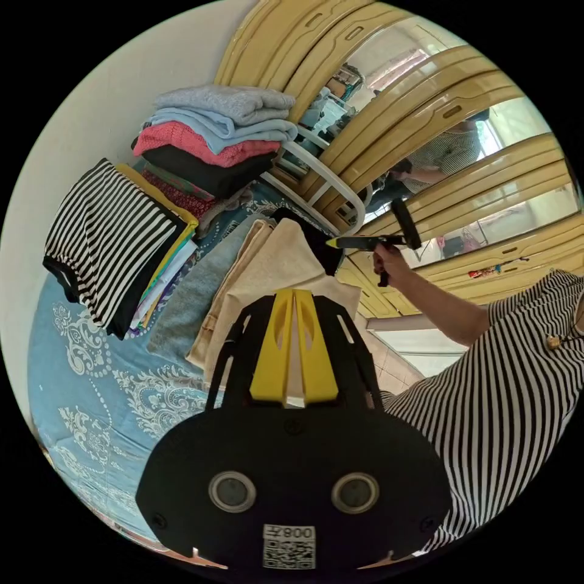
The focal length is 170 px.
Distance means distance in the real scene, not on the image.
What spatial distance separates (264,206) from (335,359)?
40.61 inches

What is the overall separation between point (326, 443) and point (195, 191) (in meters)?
0.944

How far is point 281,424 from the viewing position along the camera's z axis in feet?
0.155

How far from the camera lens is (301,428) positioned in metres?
0.046

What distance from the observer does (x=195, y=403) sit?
0.699m

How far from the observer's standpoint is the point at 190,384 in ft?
2.337

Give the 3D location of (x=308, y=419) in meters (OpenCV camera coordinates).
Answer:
(0.005, 0.041, 0.049)

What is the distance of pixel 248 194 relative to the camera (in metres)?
0.848

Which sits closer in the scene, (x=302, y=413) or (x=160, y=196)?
(x=302, y=413)

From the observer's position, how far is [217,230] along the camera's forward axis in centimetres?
82.1

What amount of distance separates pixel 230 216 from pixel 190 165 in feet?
1.188

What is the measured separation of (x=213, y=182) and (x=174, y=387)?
98.3cm

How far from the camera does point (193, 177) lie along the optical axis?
0.555 m

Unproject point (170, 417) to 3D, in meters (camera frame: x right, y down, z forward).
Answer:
(-0.660, 0.634, 0.614)

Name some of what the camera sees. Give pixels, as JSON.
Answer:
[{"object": "pants", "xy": [319, 240]}]

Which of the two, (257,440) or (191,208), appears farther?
(191,208)

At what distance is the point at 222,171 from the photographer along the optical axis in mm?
555

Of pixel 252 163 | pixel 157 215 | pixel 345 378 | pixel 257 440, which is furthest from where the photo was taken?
pixel 252 163
